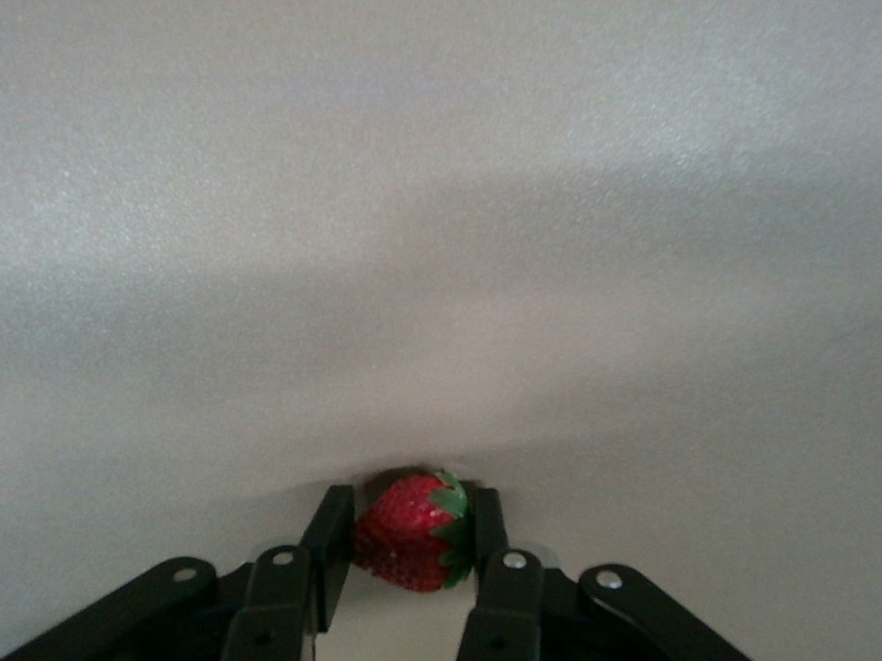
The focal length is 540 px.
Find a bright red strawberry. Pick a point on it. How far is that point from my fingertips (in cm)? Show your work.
Where the fingertips would meet: at (411, 538), depth: about 16.4 cm
Bright red strawberry: at (403, 540), depth: about 13.5 cm
Ahead = object depth - fingertip depth = 13.5 - 16.4 = -2.9 cm
Right of the fingertips: about 0.0 cm
Down from the fingertips: about -1.1 cm
Distance = sqrt(ahead^2 + right^2 + down^2) = sqrt((-2.9)^2 + 0.0^2 + (-1.1)^2) = 3.1 cm
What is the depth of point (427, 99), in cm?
13.6
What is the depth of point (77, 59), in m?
0.131
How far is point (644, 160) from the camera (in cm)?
14.1
